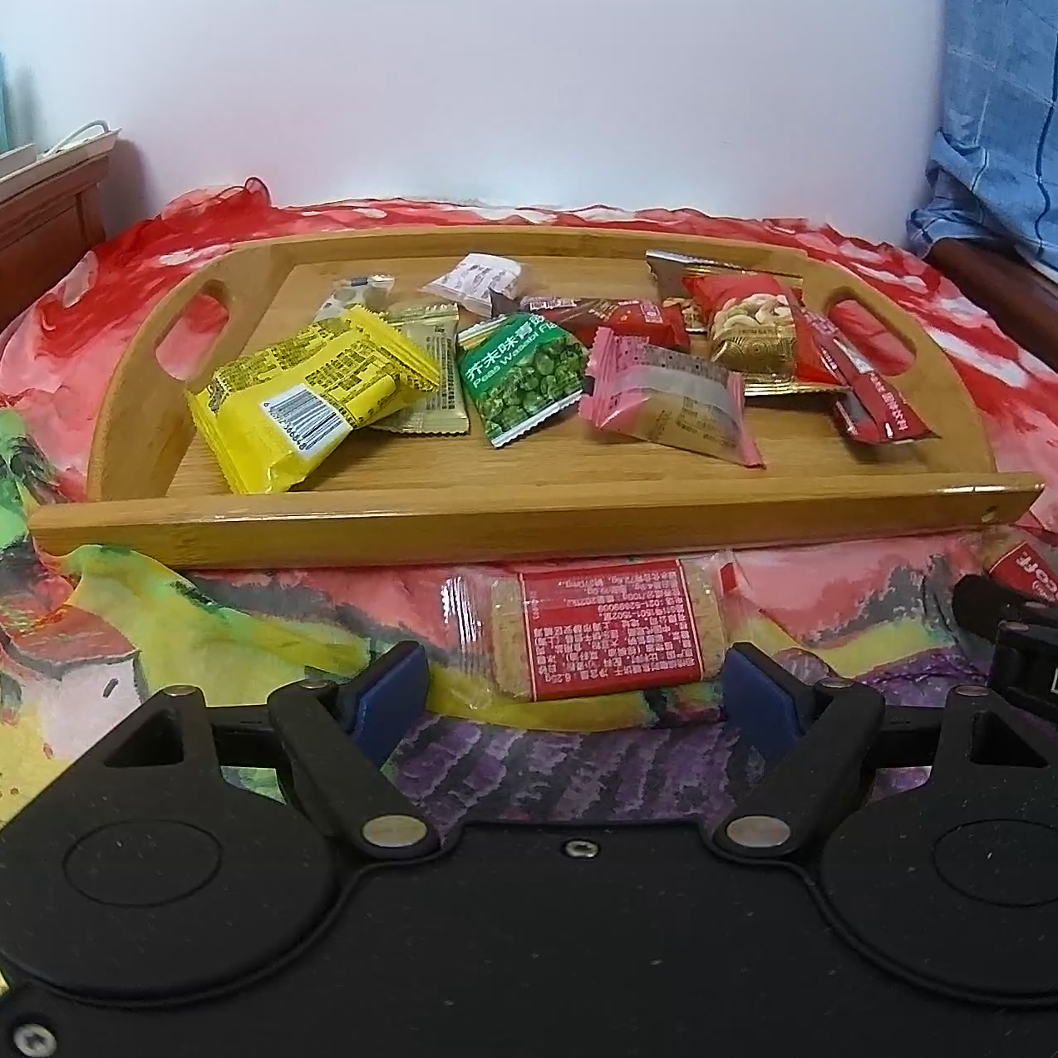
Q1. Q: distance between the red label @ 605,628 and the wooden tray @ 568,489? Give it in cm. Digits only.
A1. 4.0

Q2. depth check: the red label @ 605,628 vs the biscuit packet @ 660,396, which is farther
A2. biscuit packet

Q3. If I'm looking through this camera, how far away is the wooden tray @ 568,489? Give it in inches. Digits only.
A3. 6.8

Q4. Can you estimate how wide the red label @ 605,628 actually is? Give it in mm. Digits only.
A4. 46

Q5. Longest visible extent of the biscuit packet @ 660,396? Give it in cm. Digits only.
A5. 5.8

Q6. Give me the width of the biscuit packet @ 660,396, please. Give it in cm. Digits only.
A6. 3.3

